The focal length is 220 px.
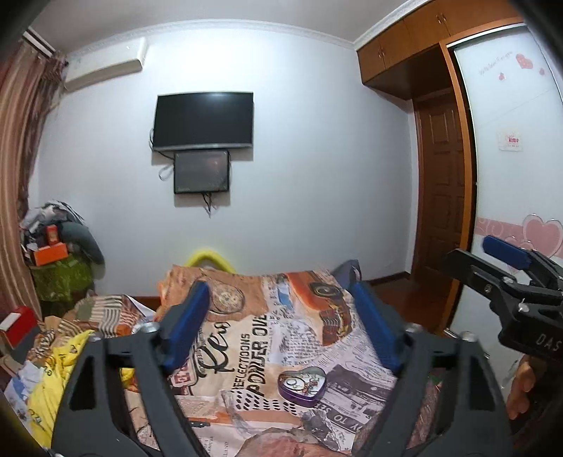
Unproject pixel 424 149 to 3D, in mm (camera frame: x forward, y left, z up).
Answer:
(1761, -1456, 793)

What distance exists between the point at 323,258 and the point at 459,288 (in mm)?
1131

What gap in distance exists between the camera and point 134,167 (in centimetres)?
126.5

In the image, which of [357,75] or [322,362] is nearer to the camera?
[322,362]

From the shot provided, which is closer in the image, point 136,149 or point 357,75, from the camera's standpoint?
point 136,149

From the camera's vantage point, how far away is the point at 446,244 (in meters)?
1.592

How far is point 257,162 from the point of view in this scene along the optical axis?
1525mm

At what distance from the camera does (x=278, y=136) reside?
1535mm

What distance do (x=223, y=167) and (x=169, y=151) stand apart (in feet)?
1.414

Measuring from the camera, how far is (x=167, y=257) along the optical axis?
144.2 centimetres

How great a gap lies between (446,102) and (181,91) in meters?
2.321

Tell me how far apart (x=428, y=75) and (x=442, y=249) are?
1.600 meters

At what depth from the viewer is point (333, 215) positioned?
176.5cm

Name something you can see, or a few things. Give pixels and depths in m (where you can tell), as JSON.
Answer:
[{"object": "wooden door", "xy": [440, 197], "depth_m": 1.645}, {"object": "printed bedspread", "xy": [253, 338], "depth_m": 0.507}, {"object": "purple heart-shaped tin", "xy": [302, 383], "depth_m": 0.354}, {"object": "red box", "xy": [19, 323]}, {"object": "television", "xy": [204, 120], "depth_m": 1.301}]

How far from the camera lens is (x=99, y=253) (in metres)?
1.201

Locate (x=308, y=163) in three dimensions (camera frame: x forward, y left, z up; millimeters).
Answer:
(1633, -203, 495)

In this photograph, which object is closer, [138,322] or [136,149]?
[138,322]

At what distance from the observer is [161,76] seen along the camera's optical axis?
1.184m
